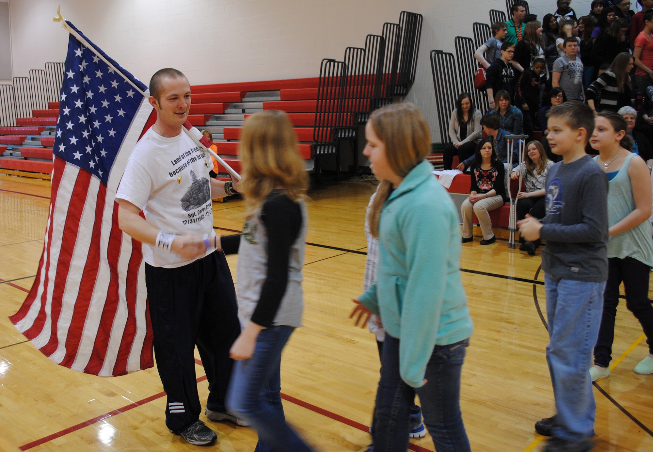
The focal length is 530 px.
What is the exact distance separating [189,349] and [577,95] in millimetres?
6279

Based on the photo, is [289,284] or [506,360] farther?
[506,360]

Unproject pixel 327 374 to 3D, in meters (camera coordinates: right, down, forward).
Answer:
(0.00, 0.80, 2.86)

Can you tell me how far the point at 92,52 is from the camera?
2.54 meters

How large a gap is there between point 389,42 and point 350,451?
28.2 feet

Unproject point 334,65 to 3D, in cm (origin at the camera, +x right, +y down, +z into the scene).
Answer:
(13, -271, 904)

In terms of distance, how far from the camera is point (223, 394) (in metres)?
2.37

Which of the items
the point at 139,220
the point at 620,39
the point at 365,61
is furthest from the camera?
the point at 365,61

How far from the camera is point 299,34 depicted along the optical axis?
36.9 feet

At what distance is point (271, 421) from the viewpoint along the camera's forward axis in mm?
1619

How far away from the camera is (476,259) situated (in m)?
5.11

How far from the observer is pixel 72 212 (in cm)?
255

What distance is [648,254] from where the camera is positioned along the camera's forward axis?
8.14 ft

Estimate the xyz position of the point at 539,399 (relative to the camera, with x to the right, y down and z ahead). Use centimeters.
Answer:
(102, 83, 256)

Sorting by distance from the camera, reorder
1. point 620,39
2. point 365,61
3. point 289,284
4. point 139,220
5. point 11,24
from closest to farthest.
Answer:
point 289,284 → point 139,220 → point 620,39 → point 365,61 → point 11,24

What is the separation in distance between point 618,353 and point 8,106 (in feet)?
62.1

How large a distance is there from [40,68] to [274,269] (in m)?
18.7

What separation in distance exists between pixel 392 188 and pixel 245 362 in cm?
69

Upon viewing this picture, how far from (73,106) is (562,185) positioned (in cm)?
218

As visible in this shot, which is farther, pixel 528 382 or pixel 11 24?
pixel 11 24

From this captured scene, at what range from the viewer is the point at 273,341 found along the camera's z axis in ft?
5.26

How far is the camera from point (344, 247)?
5.61 metres

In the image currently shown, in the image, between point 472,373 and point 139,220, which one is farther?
point 472,373
